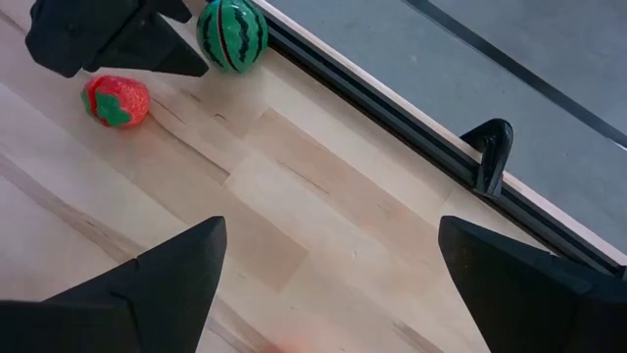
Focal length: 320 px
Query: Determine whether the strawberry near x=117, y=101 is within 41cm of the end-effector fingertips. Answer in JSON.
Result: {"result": true}
